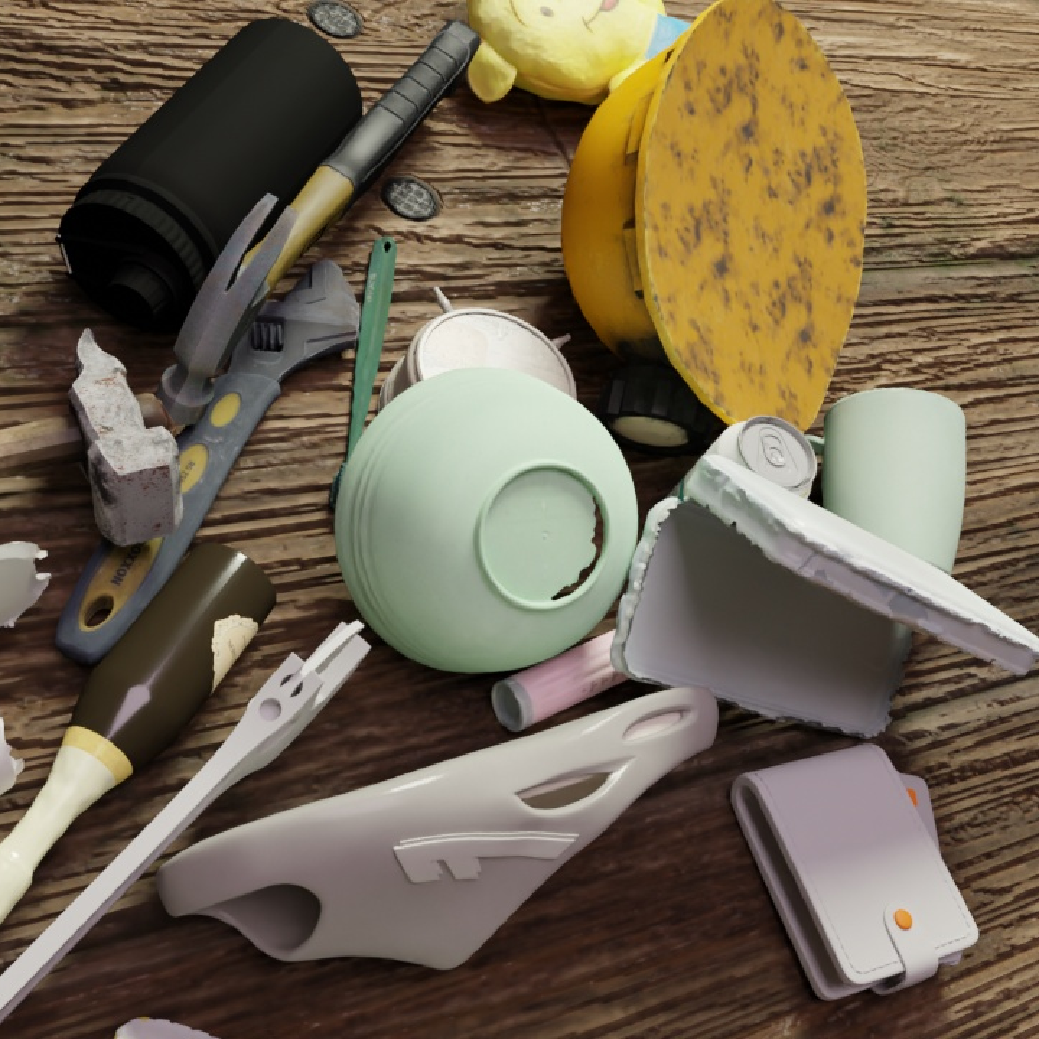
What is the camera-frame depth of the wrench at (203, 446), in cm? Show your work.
Edges: (346, 278), (58, 645)
True size parallel to the image plane ≈ 23.0 cm
Size in pixels = √((346 - 58)² + (645 - 278)²) = 467 px
Focal length ≈ 1320 px
Distance from the camera = focal length · true size / size in pixels = 1320 · 23.0 / 467 = 65.0 cm
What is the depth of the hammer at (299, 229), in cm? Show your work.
Edges: (457, 20), (164, 407)
True size parallel to the image plane ≈ 25.9 cm
Size in pixels = √((457 - 164)² + (407 - 20)²) = 485 px
Distance from the camera = focal length · true size / size in pixels = 1320 · 25.9 / 485 = 70.5 cm
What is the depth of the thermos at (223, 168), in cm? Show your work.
Edges: (325, 39), (88, 297)
True size parallel to the image plane ≈ 18.3 cm
Size in pixels = √((325 - 88)² + (297 - 39)²) = 350 px
Distance from the camera = focal length · true size / size in pixels = 1320 · 18.3 / 350 = 69.0 cm
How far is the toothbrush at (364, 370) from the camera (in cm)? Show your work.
Edges: (379, 238), (334, 506)
True size parallel to the image plane ≈ 14.7 cm
Size in pixels = √((379 - 334)² + (506 - 238)²) = 272 px
Distance from the camera = focal length · true size / size in pixels = 1320 · 14.7 / 272 = 71.3 cm
